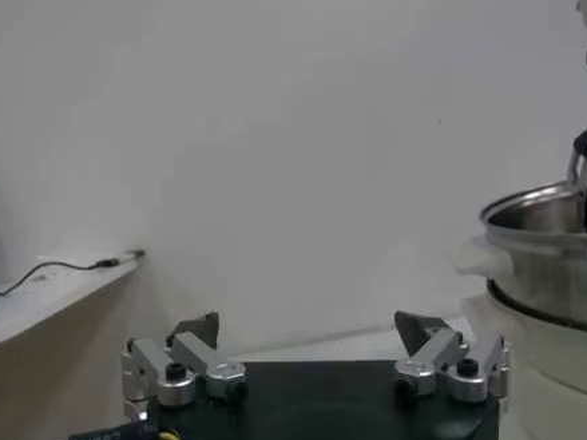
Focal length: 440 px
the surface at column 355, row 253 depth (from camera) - 75cm
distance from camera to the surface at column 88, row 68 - 74cm
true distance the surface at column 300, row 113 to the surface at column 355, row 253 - 25cm
